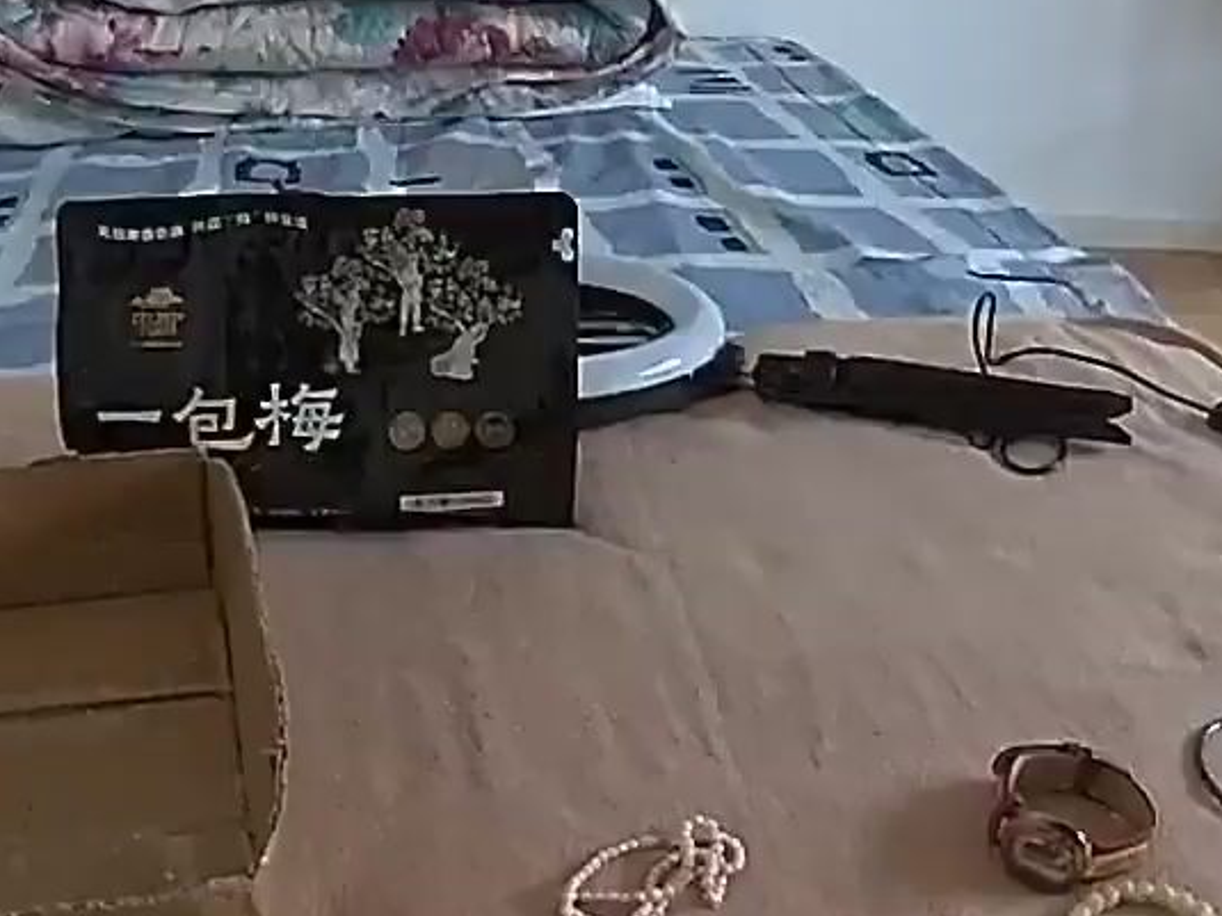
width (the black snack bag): 15 cm
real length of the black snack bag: 23 cm
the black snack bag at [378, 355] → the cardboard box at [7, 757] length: 24 cm
